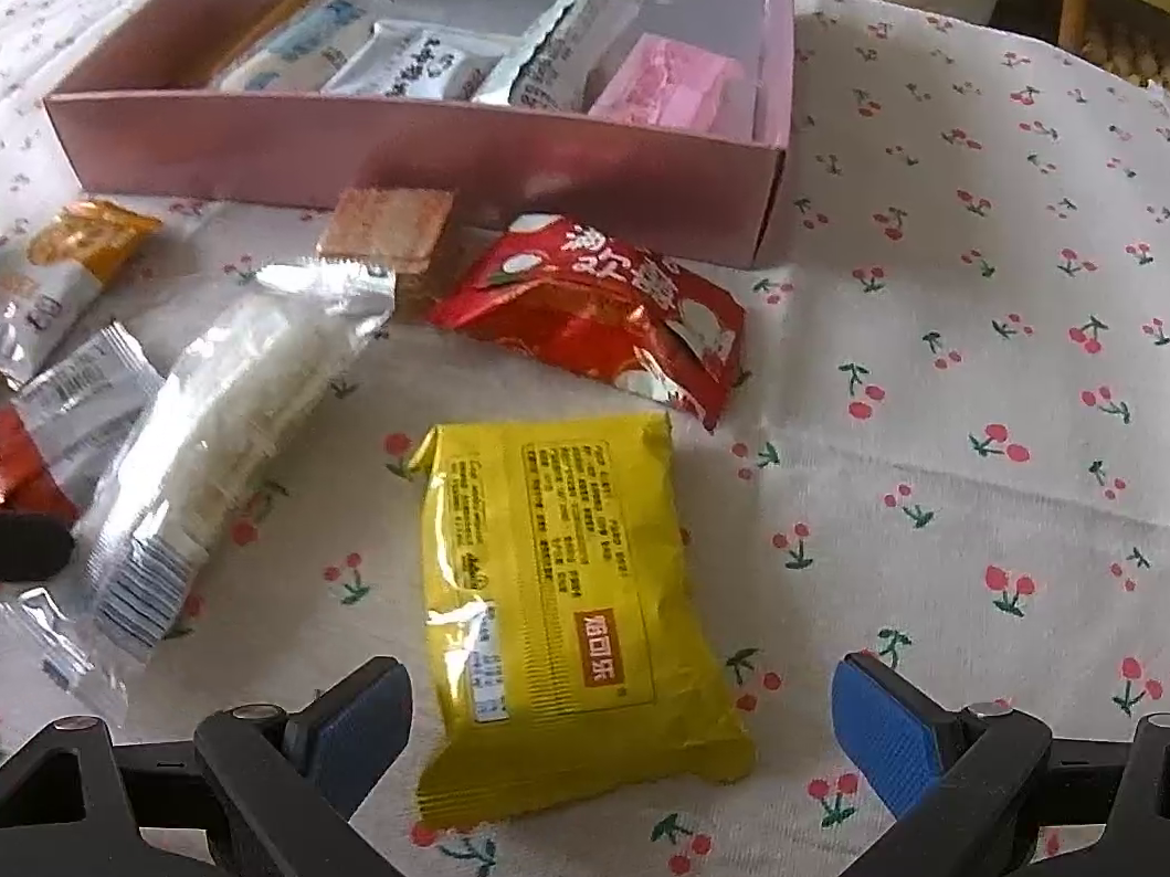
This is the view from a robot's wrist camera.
With scissors working down from the picture's top, which of the pink packet at (666, 84) or the red pack do they reach first?
=> the pink packet
If you crop this photo from the top edge downward, is the yellow packet at (575, 673) the last of the two to be cut away, compared with the red pack?
=> yes
